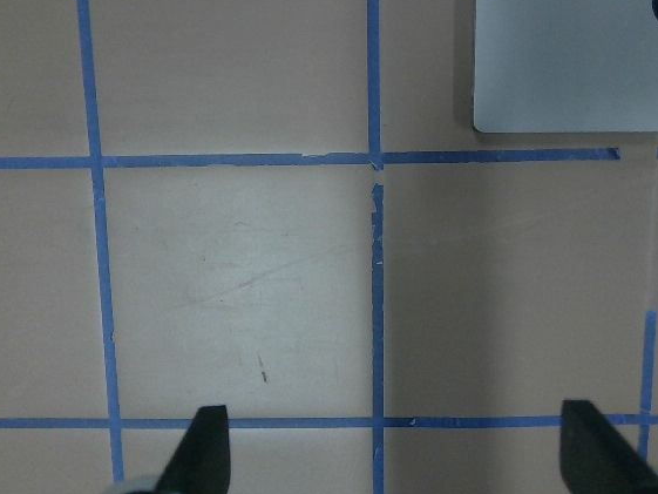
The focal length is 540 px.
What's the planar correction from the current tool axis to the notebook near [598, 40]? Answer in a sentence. The gripper should go 18.8 centimeters to the right and 17.1 centimeters up.
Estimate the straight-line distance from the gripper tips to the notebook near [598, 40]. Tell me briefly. Looks like 38.9 centimeters.
